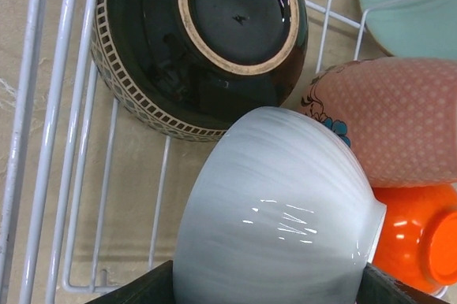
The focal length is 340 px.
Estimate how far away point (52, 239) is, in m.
0.19
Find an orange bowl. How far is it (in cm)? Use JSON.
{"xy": [427, 244], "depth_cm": 21.9}
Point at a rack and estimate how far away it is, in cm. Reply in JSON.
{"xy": [85, 68], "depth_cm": 18.9}
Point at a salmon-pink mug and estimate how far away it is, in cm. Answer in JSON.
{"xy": [422, 112], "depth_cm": 14.9}
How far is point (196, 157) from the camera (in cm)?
22.6
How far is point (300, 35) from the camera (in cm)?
15.5
